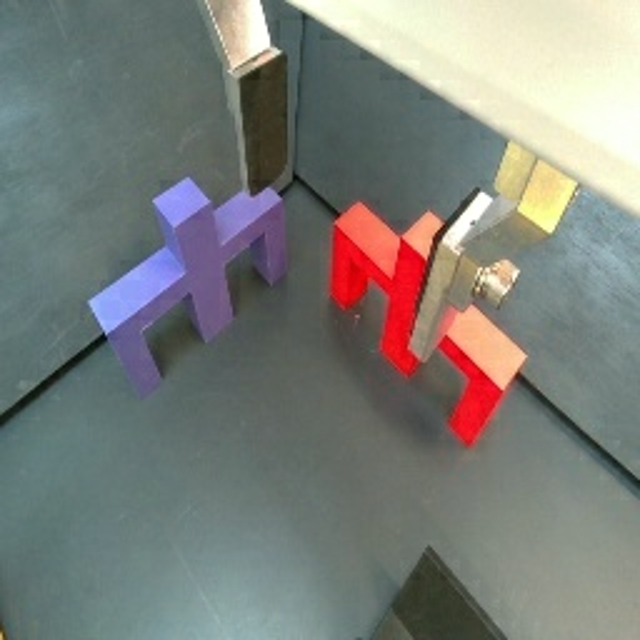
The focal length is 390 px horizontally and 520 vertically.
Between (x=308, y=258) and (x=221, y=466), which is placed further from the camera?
(x=308, y=258)

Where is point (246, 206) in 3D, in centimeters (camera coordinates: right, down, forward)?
(-5.5, -7.2, 32.3)

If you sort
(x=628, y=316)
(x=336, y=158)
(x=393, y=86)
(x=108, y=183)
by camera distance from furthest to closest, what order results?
(x=336, y=158) > (x=393, y=86) > (x=108, y=183) > (x=628, y=316)

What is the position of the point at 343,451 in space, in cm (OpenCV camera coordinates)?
(2.4, 7.3, 29.6)

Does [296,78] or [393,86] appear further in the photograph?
[296,78]

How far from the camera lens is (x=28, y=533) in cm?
26.8

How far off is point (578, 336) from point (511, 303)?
51 millimetres

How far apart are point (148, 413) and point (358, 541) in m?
0.177

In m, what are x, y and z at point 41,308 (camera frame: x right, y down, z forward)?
(-0.217, -0.008, 0.310)

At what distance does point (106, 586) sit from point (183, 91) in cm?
31.4

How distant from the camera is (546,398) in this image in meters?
0.314

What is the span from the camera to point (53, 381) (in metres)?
0.323

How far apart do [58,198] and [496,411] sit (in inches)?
14.78

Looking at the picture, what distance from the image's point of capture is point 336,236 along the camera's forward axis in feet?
1.045

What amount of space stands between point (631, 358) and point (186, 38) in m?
0.421

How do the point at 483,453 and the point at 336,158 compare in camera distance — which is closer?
the point at 483,453

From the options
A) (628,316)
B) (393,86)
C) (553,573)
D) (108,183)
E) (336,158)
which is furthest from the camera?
(336,158)

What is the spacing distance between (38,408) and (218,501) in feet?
0.534

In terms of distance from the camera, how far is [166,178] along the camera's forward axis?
360mm

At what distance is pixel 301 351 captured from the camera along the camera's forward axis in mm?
338

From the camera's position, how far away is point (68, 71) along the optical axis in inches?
12.44

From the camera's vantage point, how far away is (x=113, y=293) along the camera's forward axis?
0.280 m

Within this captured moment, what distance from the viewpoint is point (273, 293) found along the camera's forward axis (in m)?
0.368
